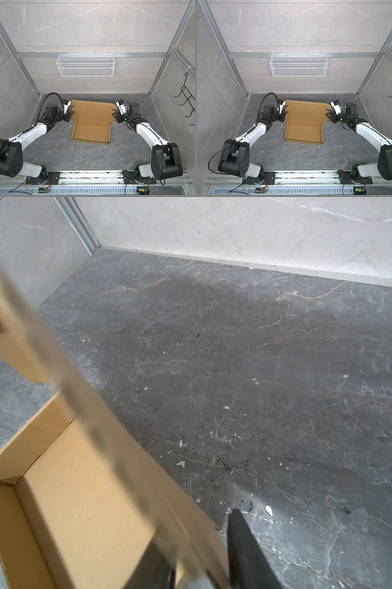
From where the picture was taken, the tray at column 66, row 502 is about 27.8 centimeters away.
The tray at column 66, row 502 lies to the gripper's left.
